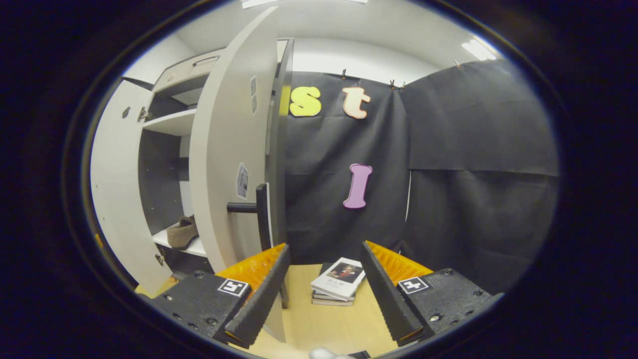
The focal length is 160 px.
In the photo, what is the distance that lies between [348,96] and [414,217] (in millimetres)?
984

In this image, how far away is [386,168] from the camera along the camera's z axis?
91.4 cm

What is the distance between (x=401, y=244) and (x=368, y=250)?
3.481ft

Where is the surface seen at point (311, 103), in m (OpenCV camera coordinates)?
(-0.053, -0.572, 0.888)

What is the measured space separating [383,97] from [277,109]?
37.83 inches

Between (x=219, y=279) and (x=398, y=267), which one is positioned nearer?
(x=219, y=279)

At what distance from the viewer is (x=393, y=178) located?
35.77 inches

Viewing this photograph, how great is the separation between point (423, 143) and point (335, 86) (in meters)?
0.723

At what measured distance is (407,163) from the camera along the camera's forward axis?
89.8cm

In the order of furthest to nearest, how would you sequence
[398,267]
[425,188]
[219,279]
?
[425,188] > [398,267] > [219,279]

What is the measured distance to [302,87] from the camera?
874mm

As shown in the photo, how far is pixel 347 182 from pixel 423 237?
61.7 cm

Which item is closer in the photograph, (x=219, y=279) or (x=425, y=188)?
(x=219, y=279)

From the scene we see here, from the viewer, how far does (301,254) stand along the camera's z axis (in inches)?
35.09

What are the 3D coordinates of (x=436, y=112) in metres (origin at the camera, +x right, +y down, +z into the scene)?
(0.670, -0.463, 0.643)

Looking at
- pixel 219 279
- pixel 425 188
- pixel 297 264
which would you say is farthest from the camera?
pixel 297 264

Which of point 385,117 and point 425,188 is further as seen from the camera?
point 385,117

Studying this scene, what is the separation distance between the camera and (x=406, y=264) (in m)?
0.090

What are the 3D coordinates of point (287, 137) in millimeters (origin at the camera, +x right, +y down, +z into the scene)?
(-192, -304, 880)

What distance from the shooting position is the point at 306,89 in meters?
0.879

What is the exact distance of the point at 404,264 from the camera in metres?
0.091

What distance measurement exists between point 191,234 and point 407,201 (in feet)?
3.748

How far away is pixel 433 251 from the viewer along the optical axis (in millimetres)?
652
